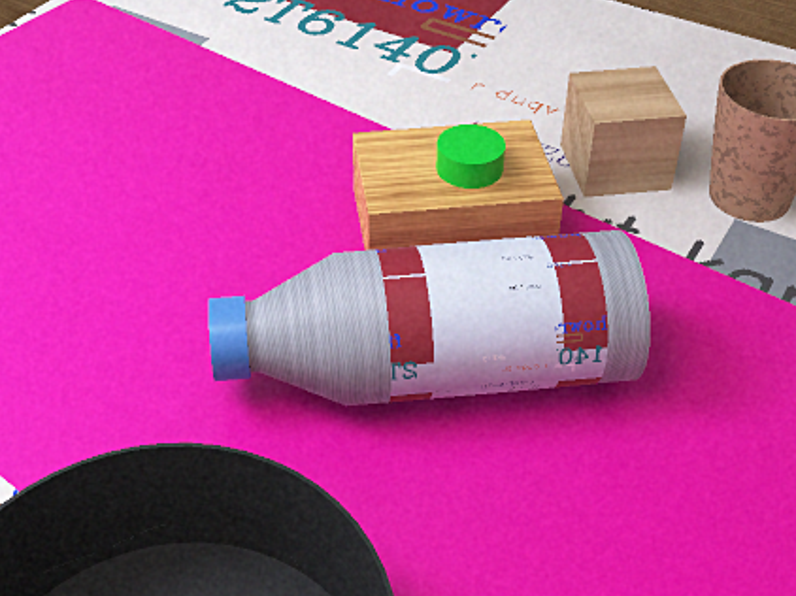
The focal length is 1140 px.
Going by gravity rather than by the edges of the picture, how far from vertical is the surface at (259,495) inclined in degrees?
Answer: about 1 deg
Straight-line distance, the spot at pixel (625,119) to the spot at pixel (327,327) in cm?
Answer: about 18.2 centimeters
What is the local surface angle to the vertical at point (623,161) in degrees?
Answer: about 0 deg
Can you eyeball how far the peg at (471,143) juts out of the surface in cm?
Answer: about 1.3 centimeters
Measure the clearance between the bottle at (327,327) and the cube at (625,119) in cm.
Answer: about 7.2 centimeters
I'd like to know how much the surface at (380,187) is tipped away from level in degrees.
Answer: about 0 deg
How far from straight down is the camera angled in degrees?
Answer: about 46 deg
